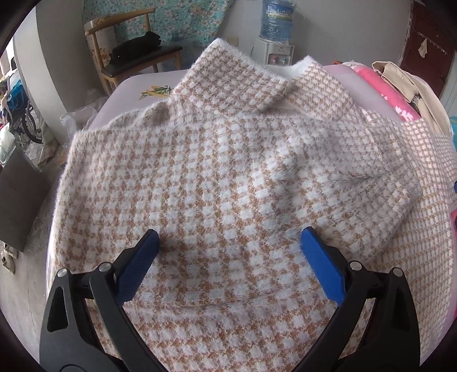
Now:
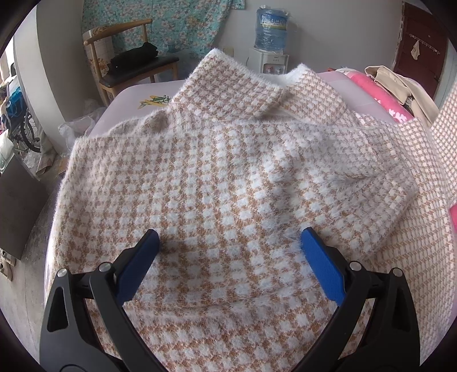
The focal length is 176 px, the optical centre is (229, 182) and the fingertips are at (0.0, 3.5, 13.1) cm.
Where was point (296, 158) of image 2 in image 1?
[300, 155]
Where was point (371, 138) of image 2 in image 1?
[377, 137]
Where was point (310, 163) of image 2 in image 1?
[314, 161]
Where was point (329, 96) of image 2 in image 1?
[336, 90]
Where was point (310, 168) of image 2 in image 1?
[314, 166]
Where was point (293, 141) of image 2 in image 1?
[297, 137]
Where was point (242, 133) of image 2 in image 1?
[244, 127]
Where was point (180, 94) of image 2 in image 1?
[182, 85]
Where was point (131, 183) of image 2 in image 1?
[131, 178]
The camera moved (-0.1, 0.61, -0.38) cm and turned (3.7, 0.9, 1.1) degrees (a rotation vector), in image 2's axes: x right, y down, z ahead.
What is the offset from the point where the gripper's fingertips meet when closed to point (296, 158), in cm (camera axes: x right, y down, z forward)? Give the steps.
Match in image 1: (300, 155)
Lens distortion: small
Corrected for the turn = (300, 155) rotated by (-3.7, -0.9, -1.1) degrees = (296, 165)
Shift in y = 165 - 158 = 7 px, too small to triangulate
Estimated depth ≈ 14.4 cm
Right of the camera ≈ 5.8 cm
Down from the camera ≈ -2.1 cm
Offset = (right, down, depth) - fingertips = (5.8, -2.1, 14.4) - (0.0, 3.5, 13.1) = (5.8, -5.6, 1.3) cm
If I closed now, would that point be between the fingertips? no
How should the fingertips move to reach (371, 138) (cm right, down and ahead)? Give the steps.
Match in image 1: (377, 137)
Lens distortion: too large to triangulate
Estimated depth ≈ 16.1 cm
Right of the camera ≈ 17.6 cm
Down from the camera ≈ -5.5 cm
Offset = (right, down, depth) - fingertips = (17.6, -5.5, 16.1) - (0.0, 3.5, 13.1) = (17.6, -9.0, 3.0) cm
If I closed now, would that point be between the fingertips? no
